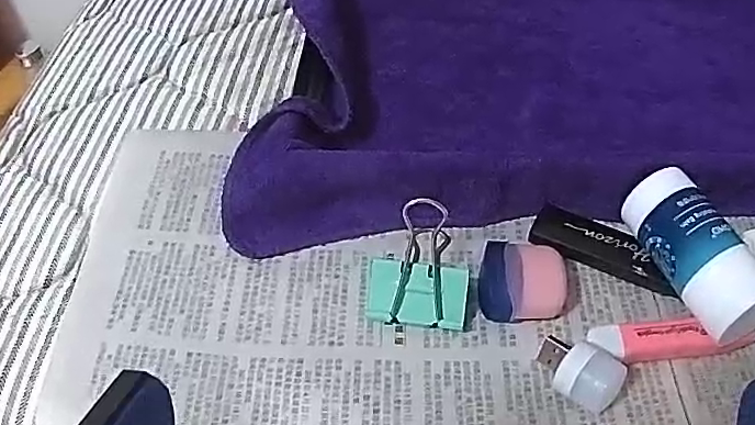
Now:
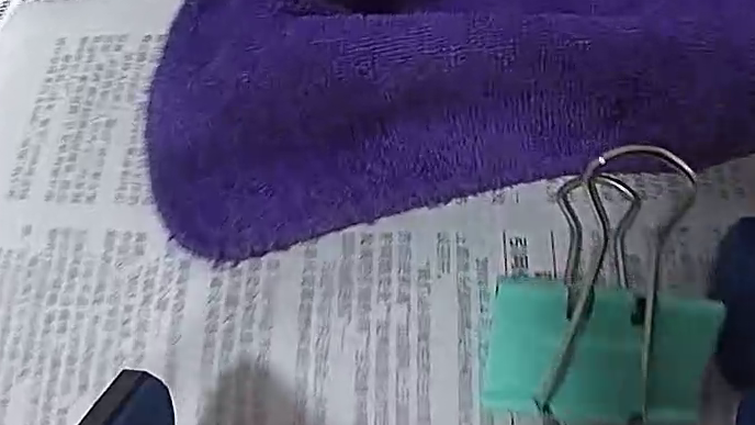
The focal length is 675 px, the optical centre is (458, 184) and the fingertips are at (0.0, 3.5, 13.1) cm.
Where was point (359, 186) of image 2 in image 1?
[321, 229]
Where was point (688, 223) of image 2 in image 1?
[472, 247]
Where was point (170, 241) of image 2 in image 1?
[229, 249]
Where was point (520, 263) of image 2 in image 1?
[390, 263]
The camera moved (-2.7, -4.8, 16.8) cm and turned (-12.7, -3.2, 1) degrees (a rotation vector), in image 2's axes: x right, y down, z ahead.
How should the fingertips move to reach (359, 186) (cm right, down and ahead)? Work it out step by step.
Same point in image 1: (321, 229)
Lens distortion: small
With the camera's turn undone = (321, 229) rotated by (12.7, 3.2, -1) degrees = (358, 81)
Shift in y = 81 - 186 = -105 px
Pixels from centre = 81 - 184 = -103 px
Depth = (focal length * move down - pixels from centre * move ahead) / shift = (675 * (-4.8) - (-103) * 16.8) / (-105) = (-3240 - (-1730.4)) / (-105) = -1509.6 / (-105) = 14.4 cm
Right of the camera = (x - centre x) * depth / focal length = (359 - 458) * 14.4 / 675 = -2.1 cm
Down from the camera = (y - centre y) * depth / focal length = (186 - 184) * 14.4 / 675 = 0.0 cm
From the fingertips = (right, down, depth) - fingertips = (-2.1, 0.0, 14.4) - (0.0, 3.5, 13.1) = (-2.1, -3.5, 1.3) cm
Between the fingers? no
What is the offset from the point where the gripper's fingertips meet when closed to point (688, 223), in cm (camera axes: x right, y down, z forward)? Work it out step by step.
Same point in image 1: (472, 247)
Lens distortion: small
With the camera's turn undone = (472, 247) rotated by (12.7, 3.2, -1) degrees = (510, 96)
Shift in x = 510 - 688 = -178 px
Pixels from centre = 510 - 458 = 52 px
Depth = (focal length * move right - pixels from centre * move ahead) / shift = (675 * (-2.7) - 52 * 16.8) / (-178) = (-1822.5 - 873.6) / (-178) = -2696.1 / (-178) = 15.1 cm
Right of the camera ≈ 5.4 cm
Down from the camera ≈ 0.9 cm
From the fingertips = (right, down, depth) - fingertips = (5.4, 0.9, 15.1) - (0.0, 3.5, 13.1) = (5.4, -2.6, 2.0) cm
Between the fingers? no
